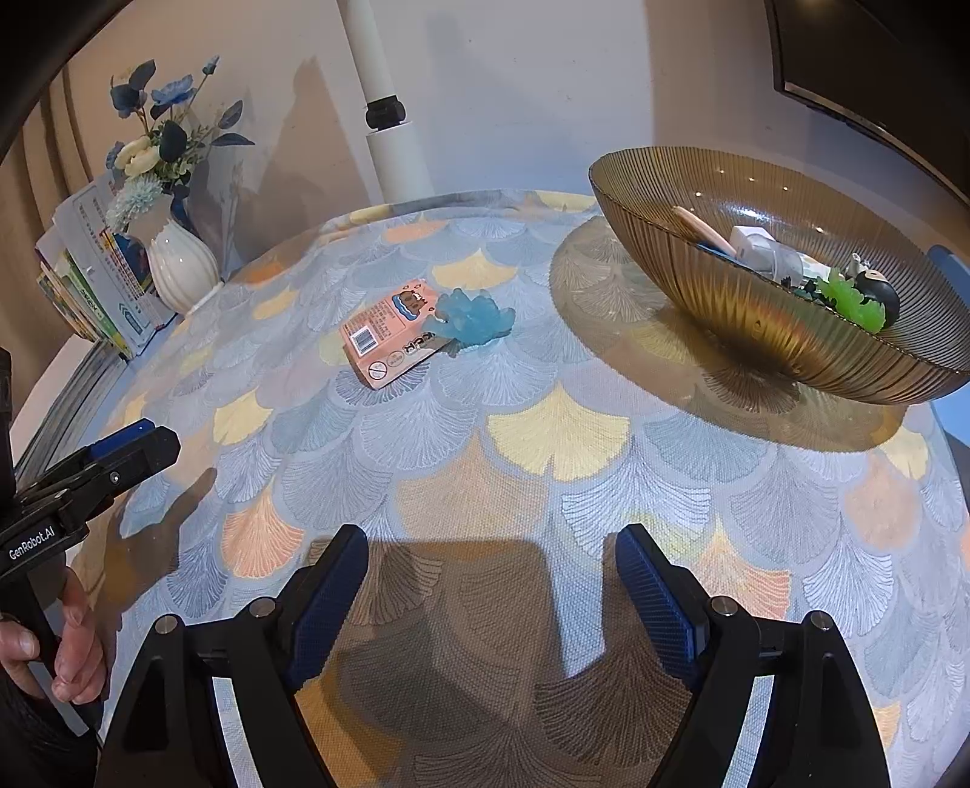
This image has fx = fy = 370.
the pink card packet at (385,337) width across ... 4.9 centimeters
